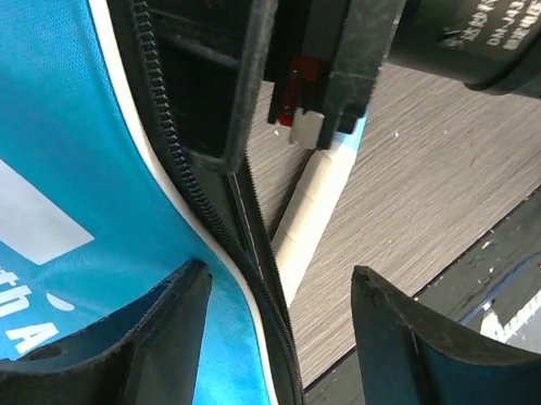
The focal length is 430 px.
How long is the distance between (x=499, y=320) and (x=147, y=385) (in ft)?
1.330

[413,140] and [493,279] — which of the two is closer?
[413,140]

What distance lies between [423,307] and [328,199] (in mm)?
155

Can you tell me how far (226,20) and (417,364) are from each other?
0.246 ft

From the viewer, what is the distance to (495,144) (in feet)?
1.144

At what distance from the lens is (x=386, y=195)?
0.990ft

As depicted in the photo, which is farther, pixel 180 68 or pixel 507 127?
pixel 507 127

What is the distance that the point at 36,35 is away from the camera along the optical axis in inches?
3.86

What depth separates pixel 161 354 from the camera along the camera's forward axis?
94 millimetres

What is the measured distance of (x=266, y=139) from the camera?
250 mm

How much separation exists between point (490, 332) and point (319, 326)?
8.07 inches

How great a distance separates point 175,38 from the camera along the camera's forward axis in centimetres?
9.2

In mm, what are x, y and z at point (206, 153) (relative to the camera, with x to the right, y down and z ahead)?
(-14, -11, 97)

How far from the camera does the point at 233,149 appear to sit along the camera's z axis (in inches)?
3.67

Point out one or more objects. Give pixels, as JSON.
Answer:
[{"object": "blue fabric", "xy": [37, 152]}]

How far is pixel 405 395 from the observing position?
0.082 metres

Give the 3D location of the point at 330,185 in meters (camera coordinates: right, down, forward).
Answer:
(0.035, -0.010, 0.250)

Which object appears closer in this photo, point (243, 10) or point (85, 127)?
point (243, 10)
